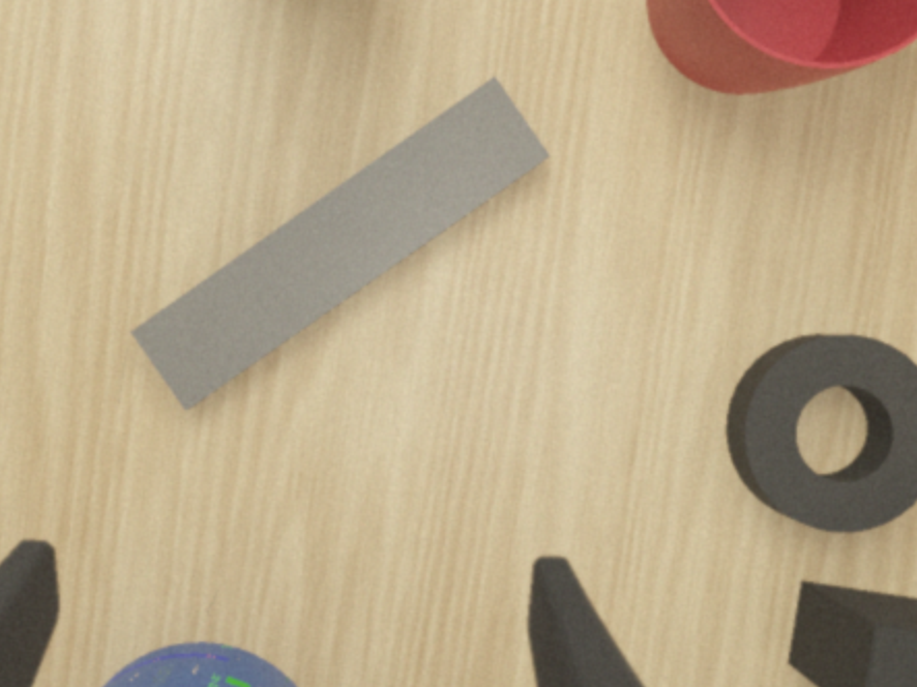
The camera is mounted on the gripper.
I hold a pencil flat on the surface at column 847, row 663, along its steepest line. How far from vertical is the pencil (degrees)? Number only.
0
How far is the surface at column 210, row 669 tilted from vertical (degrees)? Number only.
3
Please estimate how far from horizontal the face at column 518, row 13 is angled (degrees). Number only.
0
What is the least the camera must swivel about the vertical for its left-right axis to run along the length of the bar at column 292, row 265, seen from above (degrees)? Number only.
35
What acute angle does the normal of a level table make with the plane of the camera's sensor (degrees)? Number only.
85
